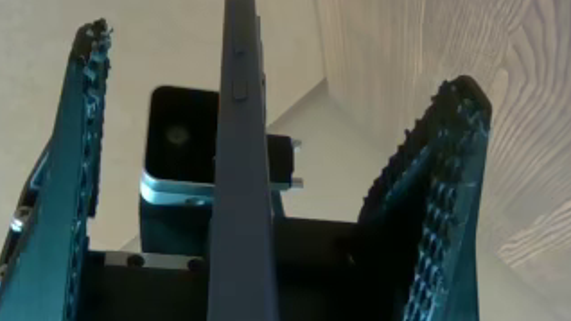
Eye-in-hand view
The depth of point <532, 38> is 437 millimeters.
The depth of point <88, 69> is 114 millimeters.
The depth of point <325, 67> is 869 millimeters.
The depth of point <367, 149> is 967 millimeters.
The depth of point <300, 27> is 771 millimeters.
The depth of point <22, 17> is 464 millimeters.
